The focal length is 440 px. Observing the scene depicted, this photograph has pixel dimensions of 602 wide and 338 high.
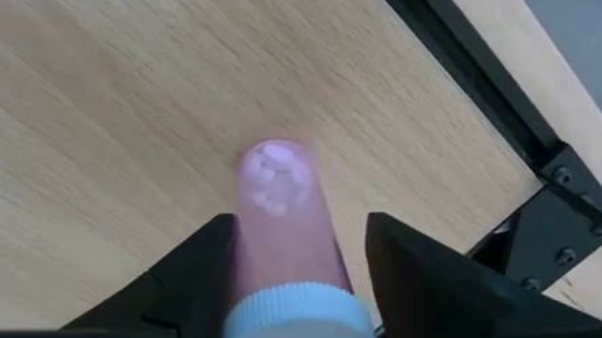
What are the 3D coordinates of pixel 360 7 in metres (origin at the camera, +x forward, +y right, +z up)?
(0.115, 0.015, 0.042)

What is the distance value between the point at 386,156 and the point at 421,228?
32mm

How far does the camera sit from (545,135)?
181mm

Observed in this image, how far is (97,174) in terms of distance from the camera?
0.119 metres

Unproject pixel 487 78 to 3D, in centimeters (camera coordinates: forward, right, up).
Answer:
(16.5, 6.7, 3.3)

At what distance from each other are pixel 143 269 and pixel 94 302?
0.020 m

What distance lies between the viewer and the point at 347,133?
131 mm

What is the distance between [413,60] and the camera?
0.125 m

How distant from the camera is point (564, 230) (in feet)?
0.660

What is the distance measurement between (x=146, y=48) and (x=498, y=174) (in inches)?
4.56

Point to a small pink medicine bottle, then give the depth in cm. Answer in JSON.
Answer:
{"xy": [286, 226], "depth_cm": 9.8}

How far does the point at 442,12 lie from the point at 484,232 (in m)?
0.077

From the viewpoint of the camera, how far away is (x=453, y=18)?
0.498 feet

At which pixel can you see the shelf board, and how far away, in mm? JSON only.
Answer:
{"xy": [41, 97], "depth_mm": 107}

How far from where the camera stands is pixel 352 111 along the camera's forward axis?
0.419 ft

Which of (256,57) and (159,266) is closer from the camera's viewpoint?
(159,266)

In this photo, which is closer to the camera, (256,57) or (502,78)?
(256,57)

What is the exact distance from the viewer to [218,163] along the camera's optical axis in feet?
0.412

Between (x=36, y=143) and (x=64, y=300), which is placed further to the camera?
(x=64, y=300)
